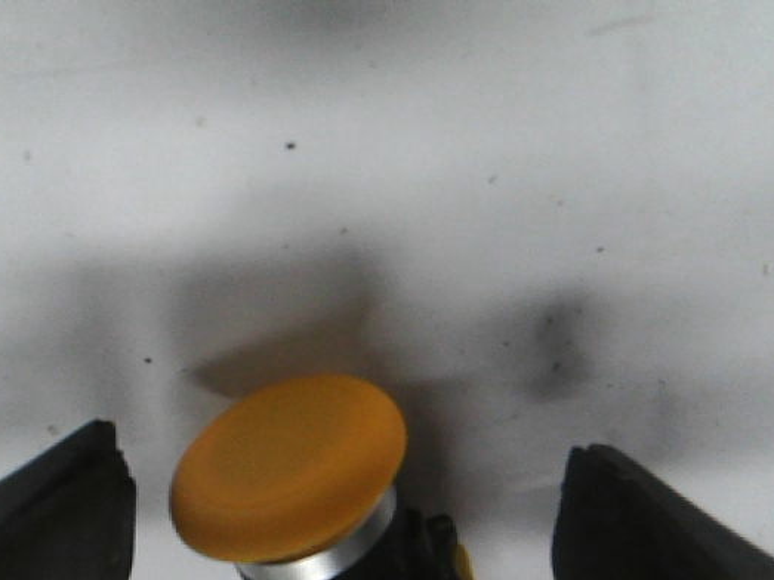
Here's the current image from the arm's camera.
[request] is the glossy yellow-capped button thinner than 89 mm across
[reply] Yes
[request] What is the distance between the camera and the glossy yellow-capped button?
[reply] 107 mm
